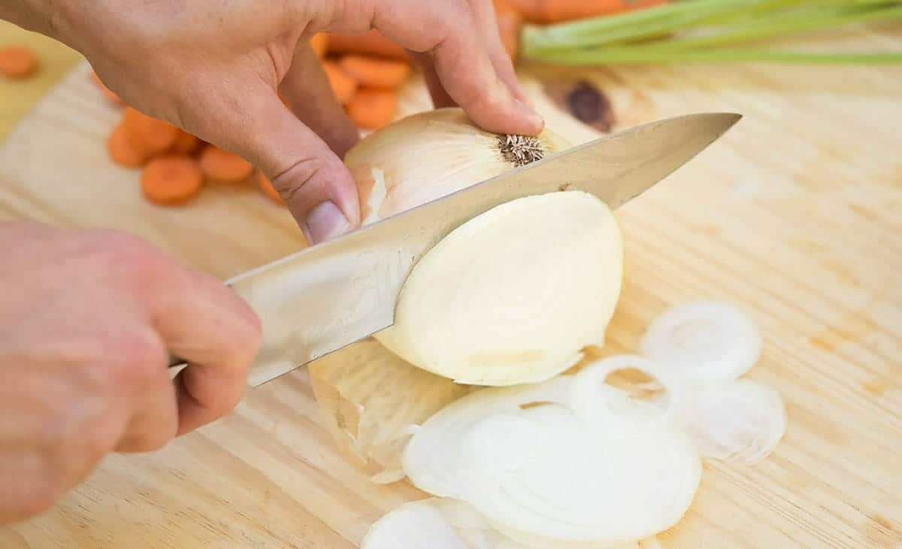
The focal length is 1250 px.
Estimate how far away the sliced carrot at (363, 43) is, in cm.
53.0
